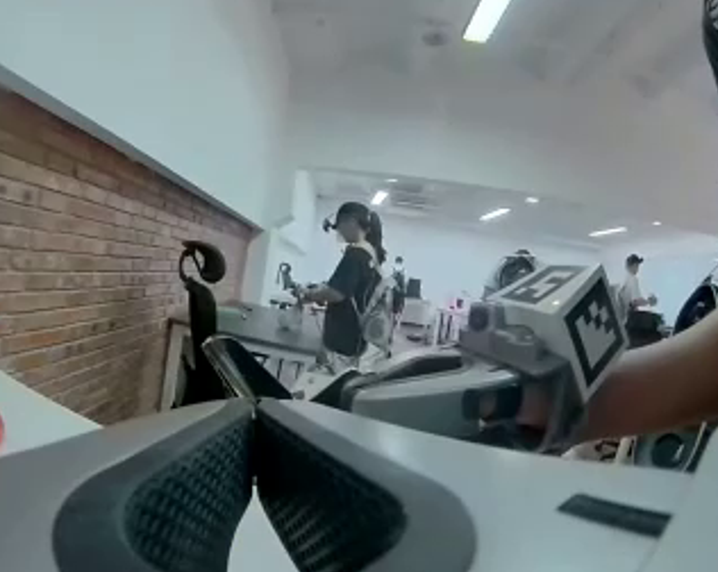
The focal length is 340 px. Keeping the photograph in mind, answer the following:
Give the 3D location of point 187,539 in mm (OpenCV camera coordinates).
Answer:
(-36, 63, 68)

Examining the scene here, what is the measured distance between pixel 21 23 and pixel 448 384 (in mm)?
907

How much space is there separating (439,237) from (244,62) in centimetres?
339.0

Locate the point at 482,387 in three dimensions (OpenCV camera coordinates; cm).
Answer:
(7.2, 5.8, 20.5)

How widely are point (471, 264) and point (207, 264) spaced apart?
3.928m

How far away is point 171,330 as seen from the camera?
164.5cm

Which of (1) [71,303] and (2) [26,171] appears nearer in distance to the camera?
(2) [26,171]

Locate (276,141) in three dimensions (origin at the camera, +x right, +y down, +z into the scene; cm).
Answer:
(-70.5, -130.8, 286.9)

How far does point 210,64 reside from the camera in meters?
1.282

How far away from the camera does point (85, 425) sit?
53.3cm

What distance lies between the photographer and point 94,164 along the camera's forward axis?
828 millimetres

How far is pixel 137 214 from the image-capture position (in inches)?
45.53

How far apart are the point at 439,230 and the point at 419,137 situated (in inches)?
62.63

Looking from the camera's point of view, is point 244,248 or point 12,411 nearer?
point 12,411

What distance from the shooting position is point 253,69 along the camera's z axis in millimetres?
1892

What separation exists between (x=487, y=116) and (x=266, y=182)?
2280 millimetres

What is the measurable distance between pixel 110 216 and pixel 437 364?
119.8 cm

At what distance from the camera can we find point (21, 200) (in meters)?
0.571

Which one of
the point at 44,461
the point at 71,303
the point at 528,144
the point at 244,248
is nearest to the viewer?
the point at 44,461

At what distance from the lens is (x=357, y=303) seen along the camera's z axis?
1.849m

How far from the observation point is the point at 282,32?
245.1 centimetres

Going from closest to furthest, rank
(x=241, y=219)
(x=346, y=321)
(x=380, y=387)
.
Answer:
1. (x=380, y=387)
2. (x=346, y=321)
3. (x=241, y=219)
